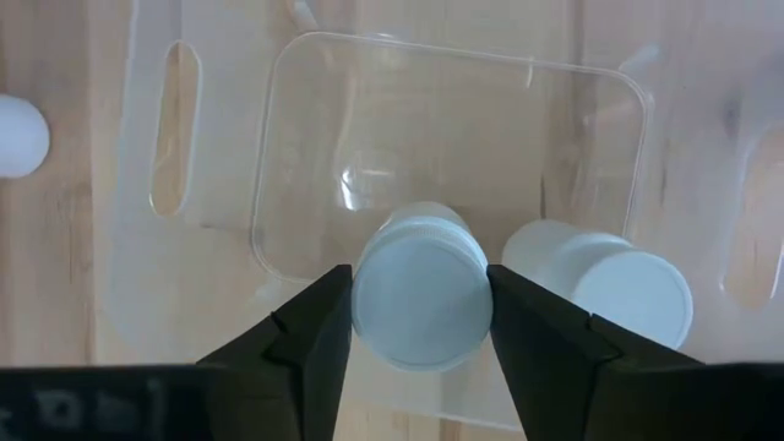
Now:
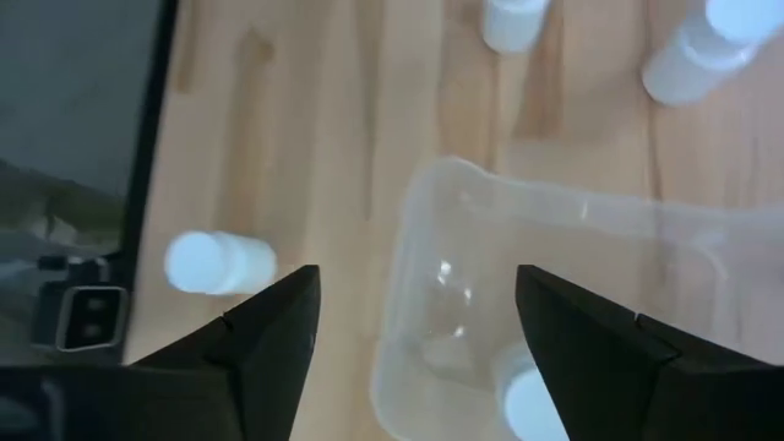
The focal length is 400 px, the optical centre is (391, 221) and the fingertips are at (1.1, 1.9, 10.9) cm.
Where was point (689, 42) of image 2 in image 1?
out of view
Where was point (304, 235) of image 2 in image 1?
[87, 92]
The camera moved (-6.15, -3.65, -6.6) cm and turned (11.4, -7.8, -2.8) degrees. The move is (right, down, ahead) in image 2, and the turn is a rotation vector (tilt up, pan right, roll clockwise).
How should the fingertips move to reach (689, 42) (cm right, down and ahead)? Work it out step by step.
In image 1: out of view, so can't triangulate
Depth ≈ 21.7 cm
Right of the camera ≈ 16.4 cm
Down from the camera ≈ -9.9 cm
Offset = (right, down, depth) − fingertips = (16.4, -9.9, 21.7) − (1.1, 1.9, 10.9) = (15.3, -11.8, 10.8) cm
Would the fingertips close on that exact spot? no
